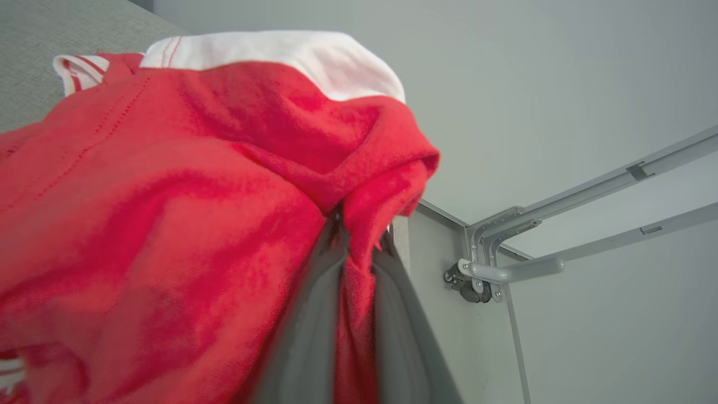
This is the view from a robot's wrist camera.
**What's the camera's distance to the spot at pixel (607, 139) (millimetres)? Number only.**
590

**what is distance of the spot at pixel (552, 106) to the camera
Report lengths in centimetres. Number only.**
54.4

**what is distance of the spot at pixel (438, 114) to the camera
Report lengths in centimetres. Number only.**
58.7

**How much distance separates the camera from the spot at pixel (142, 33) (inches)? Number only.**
8.2

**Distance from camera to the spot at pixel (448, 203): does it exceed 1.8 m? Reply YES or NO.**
NO.

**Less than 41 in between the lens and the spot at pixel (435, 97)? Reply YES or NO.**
YES.

